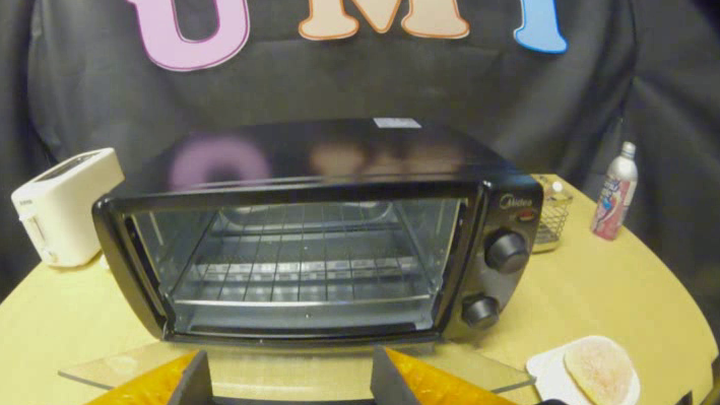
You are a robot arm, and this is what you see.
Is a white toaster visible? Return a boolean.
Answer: true
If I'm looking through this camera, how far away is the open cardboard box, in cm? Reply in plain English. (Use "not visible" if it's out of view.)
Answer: not visible
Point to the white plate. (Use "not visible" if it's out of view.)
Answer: <552, 382>
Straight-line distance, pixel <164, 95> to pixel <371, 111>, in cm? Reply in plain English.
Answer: roughly 44.7 centimetres
